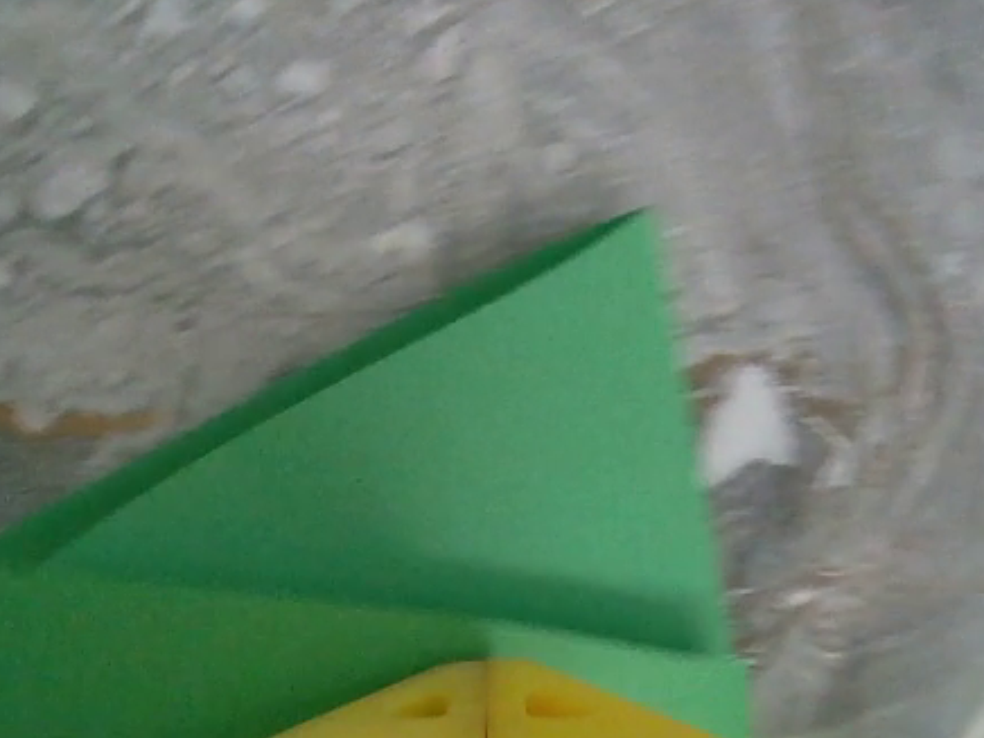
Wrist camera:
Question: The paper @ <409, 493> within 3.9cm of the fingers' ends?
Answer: yes

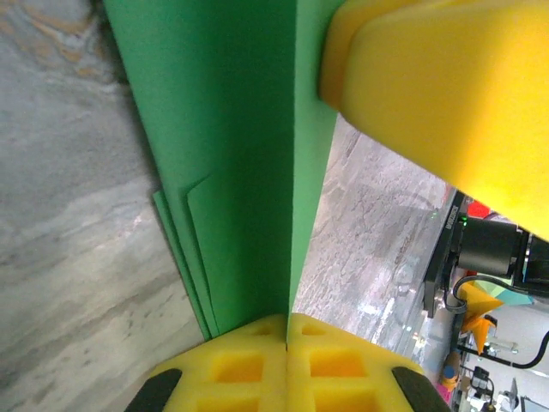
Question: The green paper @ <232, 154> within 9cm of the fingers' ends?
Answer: yes

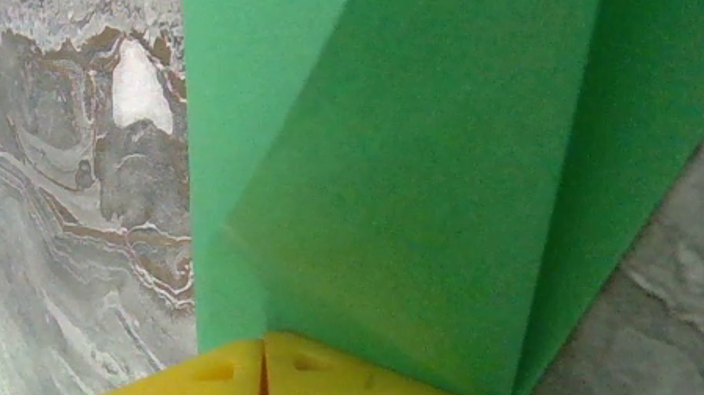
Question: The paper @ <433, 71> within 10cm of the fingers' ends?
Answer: yes

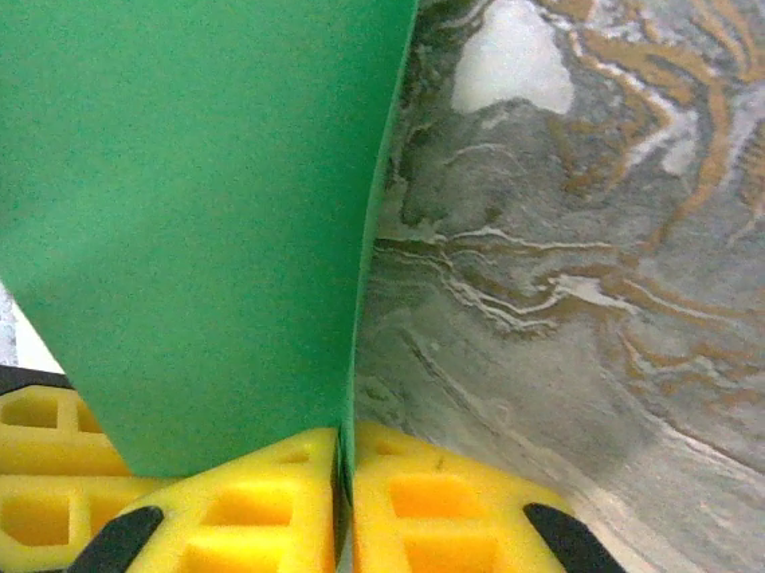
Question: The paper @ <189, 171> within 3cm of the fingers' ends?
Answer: no

